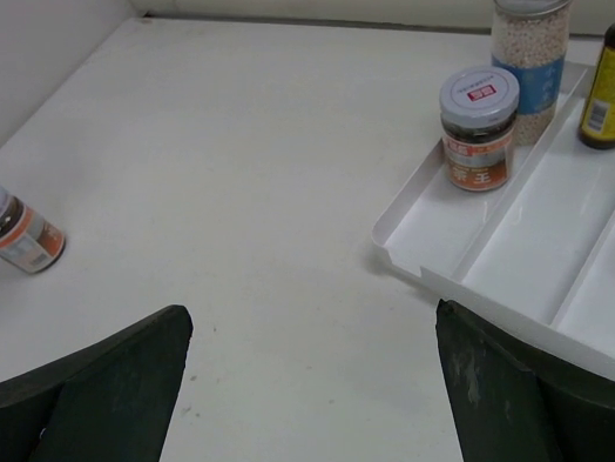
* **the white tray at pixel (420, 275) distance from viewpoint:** 38.3 cm.
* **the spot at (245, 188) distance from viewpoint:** 52.2 cm.
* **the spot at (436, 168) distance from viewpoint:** 44.9 cm.
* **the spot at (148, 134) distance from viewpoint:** 63.4 cm.
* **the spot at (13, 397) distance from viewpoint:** 7.6 cm.
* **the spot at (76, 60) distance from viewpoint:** 82.3 cm.
